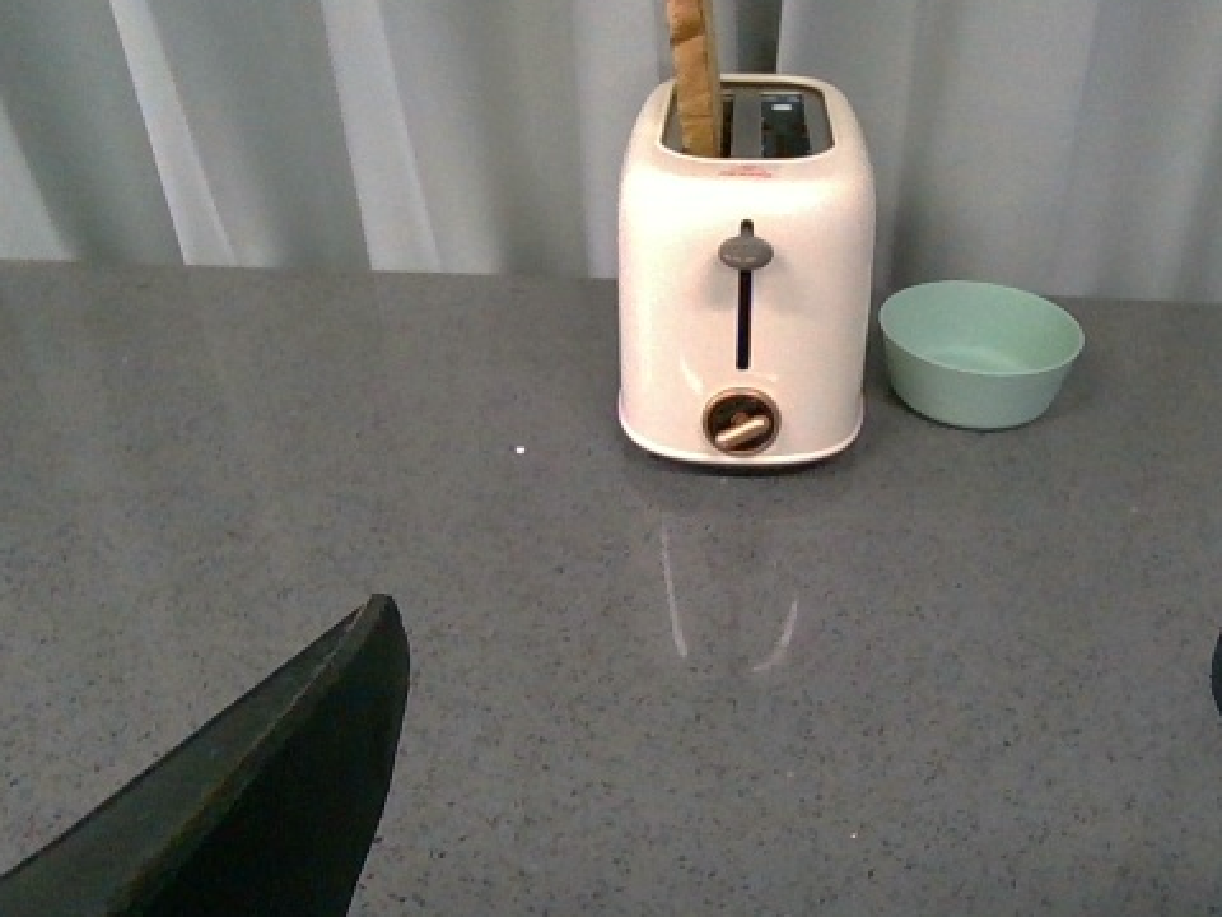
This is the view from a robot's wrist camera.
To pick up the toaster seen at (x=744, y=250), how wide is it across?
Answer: 12.3 centimeters
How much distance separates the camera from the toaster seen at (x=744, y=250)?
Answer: 45.4 centimeters
